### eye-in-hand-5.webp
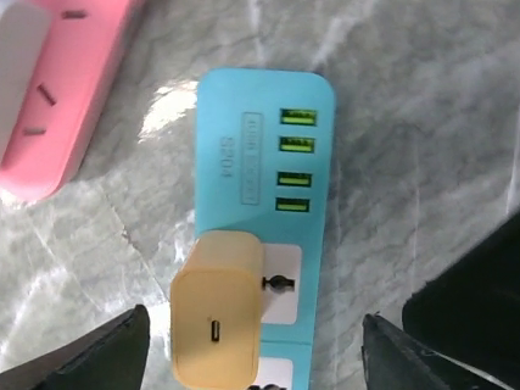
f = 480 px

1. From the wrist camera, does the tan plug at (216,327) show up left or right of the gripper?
left
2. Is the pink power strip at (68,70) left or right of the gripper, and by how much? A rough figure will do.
6 centimeters left
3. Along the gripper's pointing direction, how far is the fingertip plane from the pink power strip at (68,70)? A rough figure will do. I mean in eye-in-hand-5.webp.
~7 centimeters
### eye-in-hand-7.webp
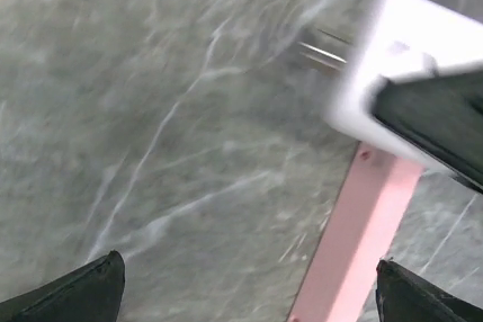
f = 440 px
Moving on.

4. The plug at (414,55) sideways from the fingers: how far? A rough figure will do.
6 centimeters right
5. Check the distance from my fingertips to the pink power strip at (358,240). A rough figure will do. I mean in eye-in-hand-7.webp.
~17 centimeters
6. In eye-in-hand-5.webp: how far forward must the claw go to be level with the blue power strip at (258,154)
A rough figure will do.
~6 centimeters
